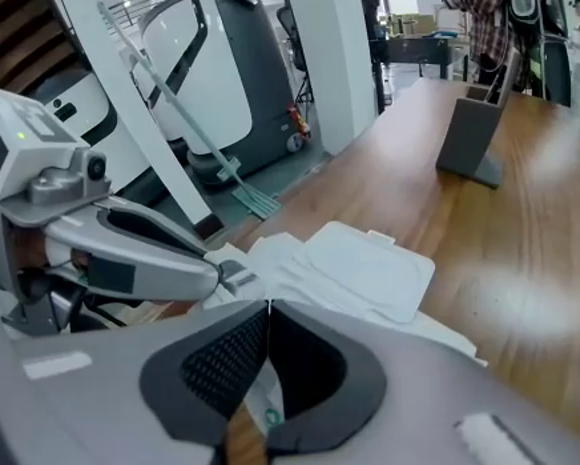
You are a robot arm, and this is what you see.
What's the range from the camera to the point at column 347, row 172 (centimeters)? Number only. 28
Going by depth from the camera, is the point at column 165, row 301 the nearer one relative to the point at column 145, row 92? yes
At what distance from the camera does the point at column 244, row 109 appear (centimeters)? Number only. 89
